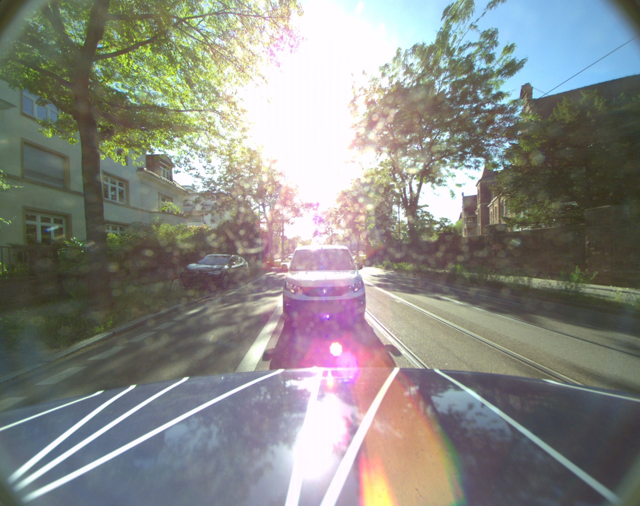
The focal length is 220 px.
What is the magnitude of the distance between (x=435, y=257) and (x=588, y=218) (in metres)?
10.7

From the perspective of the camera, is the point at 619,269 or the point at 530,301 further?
the point at 619,269

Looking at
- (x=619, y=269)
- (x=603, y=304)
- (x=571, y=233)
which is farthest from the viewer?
(x=571, y=233)

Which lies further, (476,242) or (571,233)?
(476,242)

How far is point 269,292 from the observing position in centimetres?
987

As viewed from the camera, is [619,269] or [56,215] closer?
[619,269]

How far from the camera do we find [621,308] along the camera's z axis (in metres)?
5.48

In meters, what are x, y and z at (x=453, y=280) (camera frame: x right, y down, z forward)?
(6.51, 1.22, 11.09)

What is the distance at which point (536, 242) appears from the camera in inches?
406

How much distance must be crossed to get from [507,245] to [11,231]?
23702 mm

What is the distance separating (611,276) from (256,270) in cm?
1772

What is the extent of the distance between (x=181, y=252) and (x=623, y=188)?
24.6 m

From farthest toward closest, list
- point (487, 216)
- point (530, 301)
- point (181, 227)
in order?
1. point (487, 216)
2. point (181, 227)
3. point (530, 301)

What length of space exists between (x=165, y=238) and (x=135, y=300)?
1353cm

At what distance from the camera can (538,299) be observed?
22.9ft

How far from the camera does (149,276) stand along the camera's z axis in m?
11.4

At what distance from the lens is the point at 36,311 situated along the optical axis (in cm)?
656

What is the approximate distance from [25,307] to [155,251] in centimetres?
588

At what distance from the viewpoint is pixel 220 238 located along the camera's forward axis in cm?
2744

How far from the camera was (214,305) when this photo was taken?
308 inches

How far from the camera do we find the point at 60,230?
42.9 ft

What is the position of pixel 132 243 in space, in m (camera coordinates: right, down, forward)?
(-8.87, -0.54, 10.58)

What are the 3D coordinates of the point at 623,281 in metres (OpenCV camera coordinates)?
(10.07, 0.85, 7.50)
